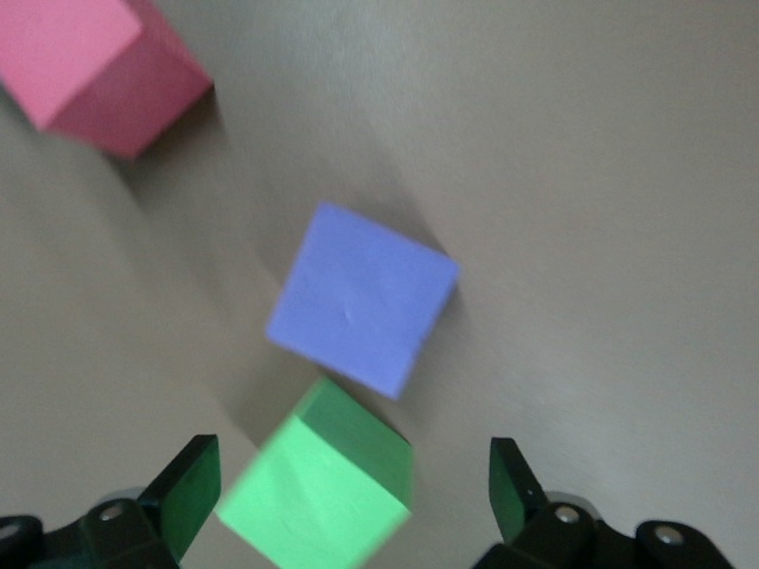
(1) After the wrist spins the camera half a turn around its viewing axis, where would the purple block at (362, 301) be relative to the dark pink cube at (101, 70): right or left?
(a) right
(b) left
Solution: (b)
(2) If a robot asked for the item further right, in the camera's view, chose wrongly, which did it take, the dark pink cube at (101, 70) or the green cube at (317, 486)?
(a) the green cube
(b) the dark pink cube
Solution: (b)
